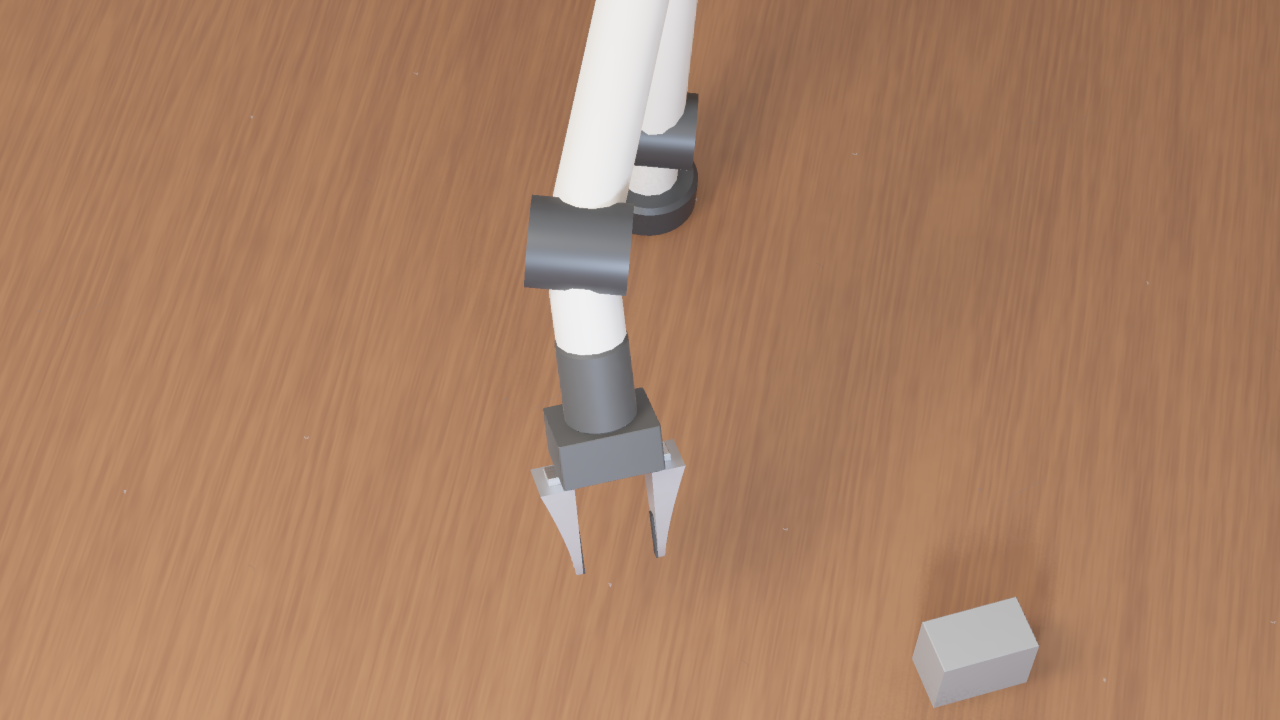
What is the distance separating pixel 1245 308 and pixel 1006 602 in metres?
0.39

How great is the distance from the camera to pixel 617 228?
6.304 ft

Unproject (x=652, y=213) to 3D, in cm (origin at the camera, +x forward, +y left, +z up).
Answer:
(237.0, -1.0, 11.7)

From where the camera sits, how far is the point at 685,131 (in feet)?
7.59

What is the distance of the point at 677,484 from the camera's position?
2.04m

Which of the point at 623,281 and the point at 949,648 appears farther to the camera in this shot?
the point at 949,648

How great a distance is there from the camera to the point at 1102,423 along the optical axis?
232.1 cm

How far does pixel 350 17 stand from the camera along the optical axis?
2509 millimetres

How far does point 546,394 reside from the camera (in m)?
2.30

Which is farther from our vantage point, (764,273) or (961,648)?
(764,273)

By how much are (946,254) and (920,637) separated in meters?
0.38

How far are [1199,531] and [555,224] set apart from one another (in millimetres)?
633

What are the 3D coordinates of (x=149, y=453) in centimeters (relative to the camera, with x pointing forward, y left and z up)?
(225.1, 37.1, -7.1)

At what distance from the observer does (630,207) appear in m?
1.94

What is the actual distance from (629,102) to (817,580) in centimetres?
45.6

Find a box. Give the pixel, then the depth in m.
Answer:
[975,652], 2.133 m

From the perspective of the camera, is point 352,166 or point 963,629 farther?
point 352,166

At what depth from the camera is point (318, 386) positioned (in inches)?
90.36
